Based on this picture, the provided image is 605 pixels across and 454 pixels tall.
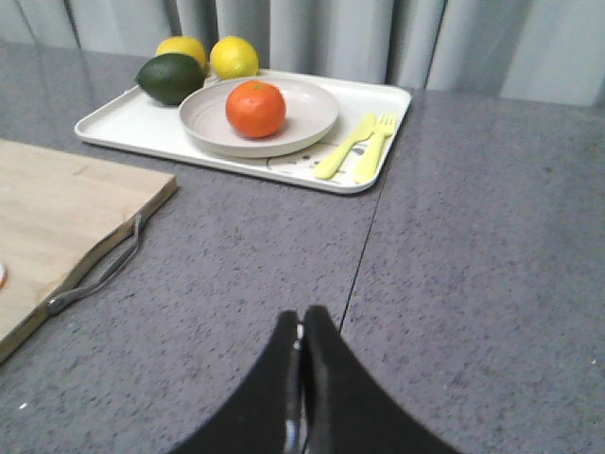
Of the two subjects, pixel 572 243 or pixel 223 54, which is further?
pixel 223 54

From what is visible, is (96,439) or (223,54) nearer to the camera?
(96,439)

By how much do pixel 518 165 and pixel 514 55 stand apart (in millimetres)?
236

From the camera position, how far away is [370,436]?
0.06 metres

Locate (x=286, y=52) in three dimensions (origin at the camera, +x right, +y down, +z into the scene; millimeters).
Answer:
(-20, -258, 737)

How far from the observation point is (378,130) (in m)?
0.57

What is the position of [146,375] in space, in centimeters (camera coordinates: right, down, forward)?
(-10.2, 10.6, 31.0)

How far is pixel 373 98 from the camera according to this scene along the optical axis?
662 millimetres

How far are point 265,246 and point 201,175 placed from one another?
0.14 metres

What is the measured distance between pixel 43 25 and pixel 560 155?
0.85 meters

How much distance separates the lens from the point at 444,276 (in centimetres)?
38.4

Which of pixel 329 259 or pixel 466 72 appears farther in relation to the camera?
pixel 466 72

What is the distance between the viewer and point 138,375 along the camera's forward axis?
0.31 m

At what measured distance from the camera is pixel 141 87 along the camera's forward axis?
0.62 metres

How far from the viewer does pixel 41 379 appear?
30.8cm

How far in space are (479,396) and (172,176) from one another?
0.34 m

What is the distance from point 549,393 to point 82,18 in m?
0.86

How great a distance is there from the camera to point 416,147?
0.56 meters

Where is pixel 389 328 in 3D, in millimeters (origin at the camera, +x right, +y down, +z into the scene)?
(66, 82, 340)

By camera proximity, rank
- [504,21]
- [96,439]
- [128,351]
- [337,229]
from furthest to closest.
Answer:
1. [504,21]
2. [337,229]
3. [128,351]
4. [96,439]

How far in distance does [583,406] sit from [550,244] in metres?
0.16

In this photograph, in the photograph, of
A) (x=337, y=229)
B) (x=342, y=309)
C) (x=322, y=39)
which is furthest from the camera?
(x=322, y=39)

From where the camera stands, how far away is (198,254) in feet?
1.33
